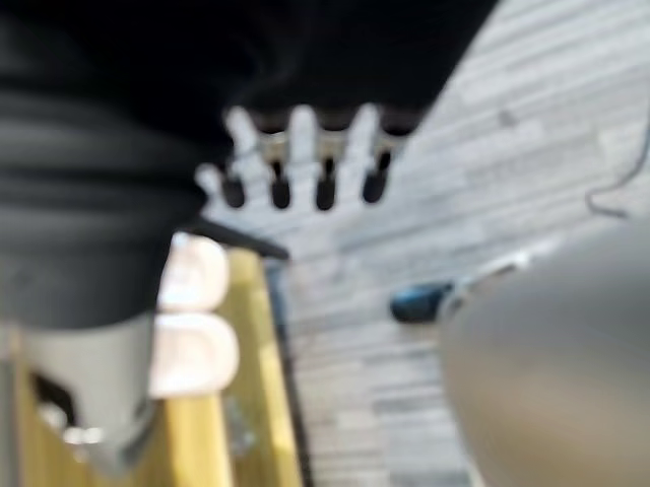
Q: The surface at (415, 352) or the surface at (216, 290), farther from camera?
(A) the surface at (216, 290) (B) the surface at (415, 352)
A: (B)
Q: What's the camera's distance to the surface at (575, 73)?
(A) 2.721 meters (B) 0.545 meters (C) 1.592 meters (D) 0.931 meters
A: (B)
Q: Which is the more faraway one, the surface at (560, 19) or the surface at (524, 468)?
(A) the surface at (560, 19) (B) the surface at (524, 468)
A: (A)
Q: Between the surface at (35, 301) and the surface at (116, 423), how much farther out is the latter?
(A) 0.015 meters (B) 0.008 meters (C) 0.030 meters
A: (C)
Q: how far away is the surface at (524, 468) from the surface at (415, 352)
(A) 0.898 meters (B) 0.495 meters
A: (B)
Q: How much distance lies between the surface at (216, 290) and the surface at (560, 19), point to point?
(A) 0.281 meters (B) 0.173 meters (C) 0.457 meters (D) 0.742 meters
A: (D)
Q: What's the 3D distance the surface at (116, 423) to the surface at (575, 73)?
(A) 0.371 meters (B) 0.775 meters
A: (B)
